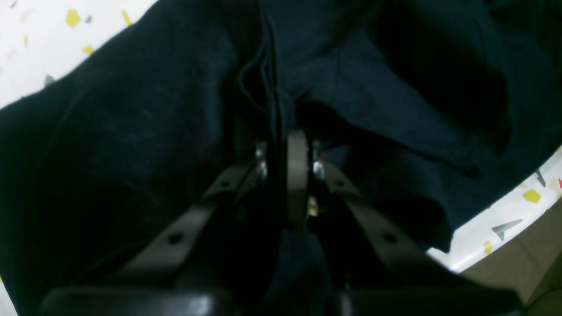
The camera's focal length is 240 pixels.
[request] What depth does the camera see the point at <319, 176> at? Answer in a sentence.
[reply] The depth of the point at <319, 176> is 0.091 meters.
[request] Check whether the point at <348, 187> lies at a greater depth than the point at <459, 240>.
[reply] No
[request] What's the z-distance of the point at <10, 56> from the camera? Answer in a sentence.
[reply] From where the picture was taken, the point at <10, 56> is about 0.148 meters away.
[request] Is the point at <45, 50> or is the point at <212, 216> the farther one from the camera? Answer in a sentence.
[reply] In terms of distance to the camera, between the point at <45, 50> and the point at <212, 216> the larger belongs to the point at <45, 50>.
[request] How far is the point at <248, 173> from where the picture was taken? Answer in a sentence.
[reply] The estimated depth of the point at <248, 173> from the camera is 0.093 meters.
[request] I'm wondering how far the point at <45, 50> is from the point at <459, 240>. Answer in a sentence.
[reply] The distance from the point at <459, 240> to the point at <45, 50> is 0.306 meters.
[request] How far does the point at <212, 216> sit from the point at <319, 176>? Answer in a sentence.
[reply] Between the point at <319, 176> and the point at <212, 216>, the distance is 0.042 meters.
